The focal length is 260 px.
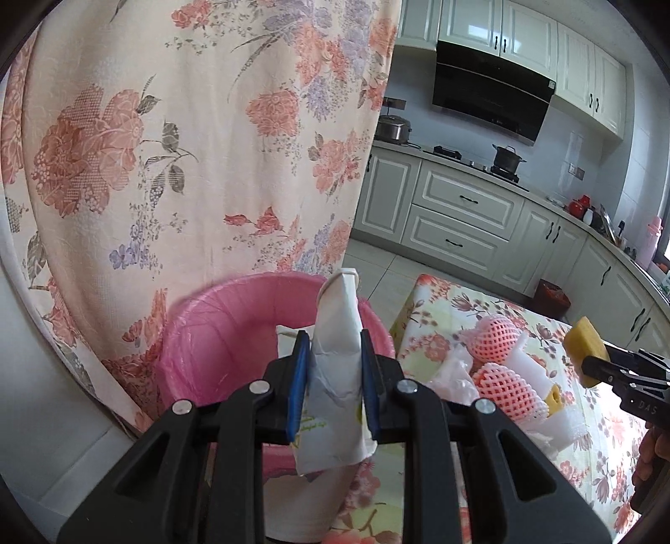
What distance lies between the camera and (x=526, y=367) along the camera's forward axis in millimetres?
242

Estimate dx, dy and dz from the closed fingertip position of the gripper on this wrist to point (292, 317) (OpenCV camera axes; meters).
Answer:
(-0.059, 0.026, 0.237)

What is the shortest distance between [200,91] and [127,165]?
114 mm

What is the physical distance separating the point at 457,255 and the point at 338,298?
70.15 inches

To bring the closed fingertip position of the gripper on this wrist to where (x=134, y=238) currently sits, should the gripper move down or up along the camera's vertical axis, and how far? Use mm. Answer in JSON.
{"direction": "up", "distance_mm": 65}

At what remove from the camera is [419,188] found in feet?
5.205

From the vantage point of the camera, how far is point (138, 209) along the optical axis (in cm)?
16.6

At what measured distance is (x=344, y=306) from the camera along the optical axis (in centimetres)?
11.0

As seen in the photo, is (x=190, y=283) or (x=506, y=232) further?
(x=506, y=232)

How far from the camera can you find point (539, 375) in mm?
231

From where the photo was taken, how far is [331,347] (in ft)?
0.341

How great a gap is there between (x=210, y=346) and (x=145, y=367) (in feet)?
0.378

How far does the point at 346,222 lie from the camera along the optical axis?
0.648 m

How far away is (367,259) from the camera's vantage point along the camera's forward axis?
5.887 ft

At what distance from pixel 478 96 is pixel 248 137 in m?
1.971

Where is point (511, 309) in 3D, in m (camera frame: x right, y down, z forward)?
(0.395, 0.076, 0.470)

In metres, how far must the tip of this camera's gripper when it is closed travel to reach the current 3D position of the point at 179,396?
0.151

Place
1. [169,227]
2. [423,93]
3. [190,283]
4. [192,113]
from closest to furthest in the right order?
[192,113] → [169,227] → [190,283] → [423,93]

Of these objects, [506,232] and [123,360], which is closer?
[123,360]

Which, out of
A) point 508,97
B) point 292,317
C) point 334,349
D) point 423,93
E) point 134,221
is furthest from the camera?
point 423,93

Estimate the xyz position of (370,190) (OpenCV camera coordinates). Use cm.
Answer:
(26.4, -60.1, 174.9)

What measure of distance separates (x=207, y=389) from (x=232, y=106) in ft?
1.155

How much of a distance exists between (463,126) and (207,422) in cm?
227.1

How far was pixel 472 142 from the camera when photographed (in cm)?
164.9

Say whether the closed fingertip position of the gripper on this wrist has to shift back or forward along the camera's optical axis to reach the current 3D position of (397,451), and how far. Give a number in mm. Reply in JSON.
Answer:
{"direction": "forward", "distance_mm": 97}

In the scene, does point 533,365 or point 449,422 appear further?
point 533,365

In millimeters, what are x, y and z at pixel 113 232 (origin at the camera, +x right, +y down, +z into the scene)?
(-163, -32, 139)
